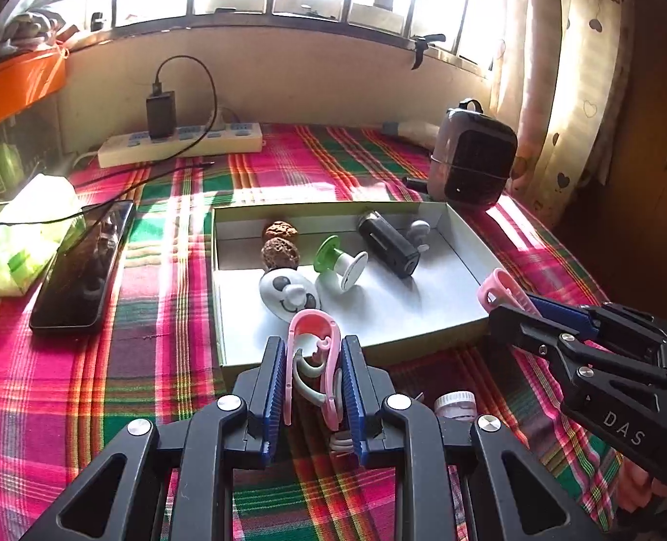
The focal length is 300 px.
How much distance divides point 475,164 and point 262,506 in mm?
397

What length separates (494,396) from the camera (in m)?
0.189

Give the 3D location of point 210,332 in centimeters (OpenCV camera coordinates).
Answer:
(-8.3, 4.3, 18.8)

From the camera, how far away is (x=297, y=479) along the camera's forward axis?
0.133 m

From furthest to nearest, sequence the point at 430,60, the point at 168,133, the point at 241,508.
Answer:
the point at 430,60 → the point at 168,133 → the point at 241,508

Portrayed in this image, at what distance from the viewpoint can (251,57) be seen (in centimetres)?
40.8

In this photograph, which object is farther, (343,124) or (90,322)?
(343,124)

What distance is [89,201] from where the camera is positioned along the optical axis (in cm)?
26.4

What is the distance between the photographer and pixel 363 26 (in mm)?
436

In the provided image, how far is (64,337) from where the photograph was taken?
151 mm

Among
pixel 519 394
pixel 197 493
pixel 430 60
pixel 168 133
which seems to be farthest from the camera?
pixel 430 60

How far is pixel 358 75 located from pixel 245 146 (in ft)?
0.938

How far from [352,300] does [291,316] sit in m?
0.058

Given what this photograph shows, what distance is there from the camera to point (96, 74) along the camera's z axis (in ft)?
0.989

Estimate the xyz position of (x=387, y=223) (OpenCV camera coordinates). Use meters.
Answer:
(0.049, -0.042, 0.265)

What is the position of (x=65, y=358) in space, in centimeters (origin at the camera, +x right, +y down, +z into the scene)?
(-18.8, 6.3, 14.1)

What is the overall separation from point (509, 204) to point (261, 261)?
0.446m

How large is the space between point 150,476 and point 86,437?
0.132m

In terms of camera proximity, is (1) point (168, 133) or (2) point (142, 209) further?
(1) point (168, 133)

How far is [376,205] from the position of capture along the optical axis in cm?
28.1

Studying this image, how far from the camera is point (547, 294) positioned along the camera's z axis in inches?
11.41

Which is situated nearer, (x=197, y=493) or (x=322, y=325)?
(x=197, y=493)

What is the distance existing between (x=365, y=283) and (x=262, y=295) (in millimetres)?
92
